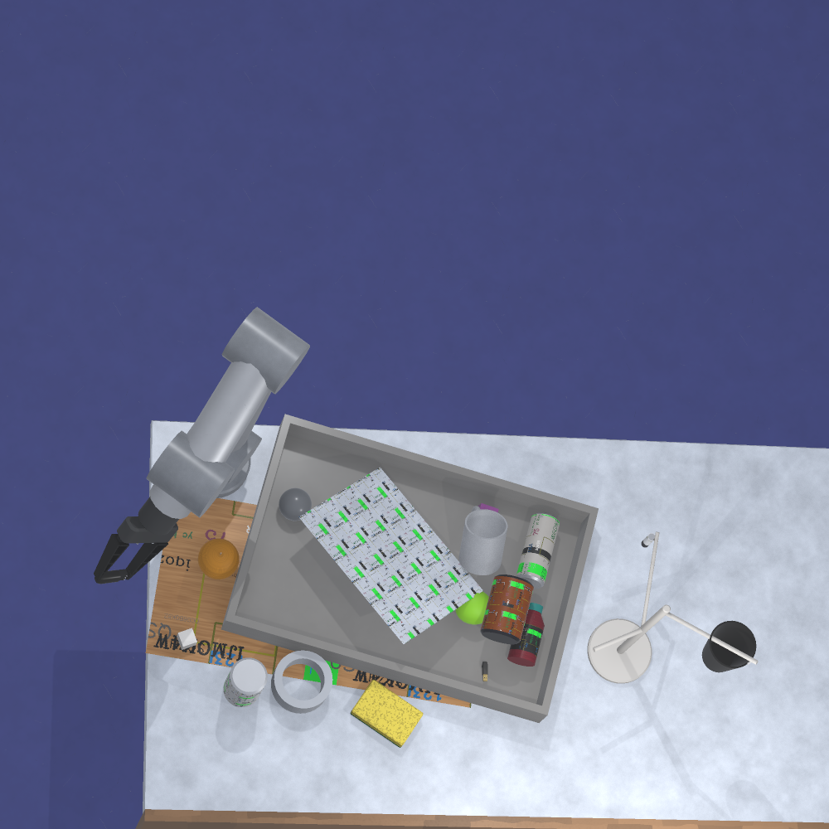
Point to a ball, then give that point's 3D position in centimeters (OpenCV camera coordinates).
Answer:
(294,503), at (-21.6, 16.1, 519.2)

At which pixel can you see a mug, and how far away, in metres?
(482, 541), 5.145 metres

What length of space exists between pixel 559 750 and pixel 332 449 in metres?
0.688

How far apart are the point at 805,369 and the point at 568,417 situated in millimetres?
554

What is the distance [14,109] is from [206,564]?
1.501 meters

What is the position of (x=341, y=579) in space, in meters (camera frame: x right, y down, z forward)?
(-0.133, 0.299, 5.227)

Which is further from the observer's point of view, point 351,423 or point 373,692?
point 351,423

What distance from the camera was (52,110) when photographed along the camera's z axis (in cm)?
622.7

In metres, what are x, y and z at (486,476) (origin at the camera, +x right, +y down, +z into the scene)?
(0.131, 0.113, 5.254)

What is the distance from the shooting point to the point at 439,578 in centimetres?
518.5

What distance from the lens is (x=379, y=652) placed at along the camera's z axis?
519.9 centimetres

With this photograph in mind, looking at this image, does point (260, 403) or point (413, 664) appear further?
point (413, 664)

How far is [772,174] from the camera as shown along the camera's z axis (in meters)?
6.472

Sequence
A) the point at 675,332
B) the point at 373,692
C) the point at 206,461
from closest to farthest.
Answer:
the point at 206,461
the point at 373,692
the point at 675,332

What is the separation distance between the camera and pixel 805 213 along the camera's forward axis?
6457 millimetres

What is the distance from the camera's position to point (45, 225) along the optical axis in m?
6.148

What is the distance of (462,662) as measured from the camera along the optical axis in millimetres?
5219

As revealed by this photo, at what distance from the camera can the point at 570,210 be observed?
6363 millimetres

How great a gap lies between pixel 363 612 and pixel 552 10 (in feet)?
6.068
